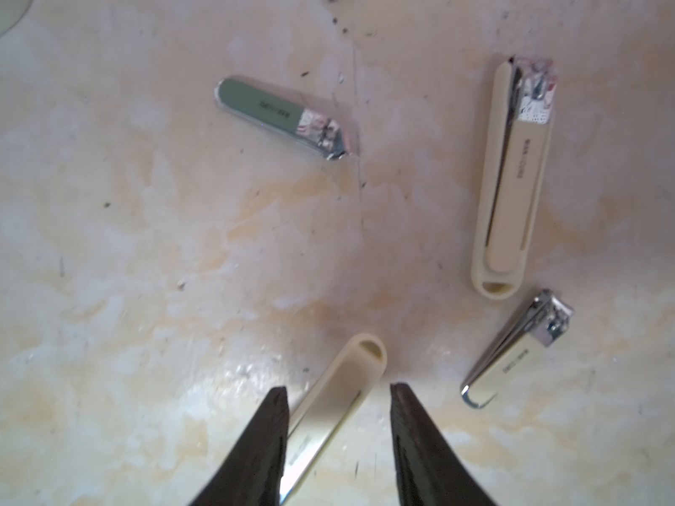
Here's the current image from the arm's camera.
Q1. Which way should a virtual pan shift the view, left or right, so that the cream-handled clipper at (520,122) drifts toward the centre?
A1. right

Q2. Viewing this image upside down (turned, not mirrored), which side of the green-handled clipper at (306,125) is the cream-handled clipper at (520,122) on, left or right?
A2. left

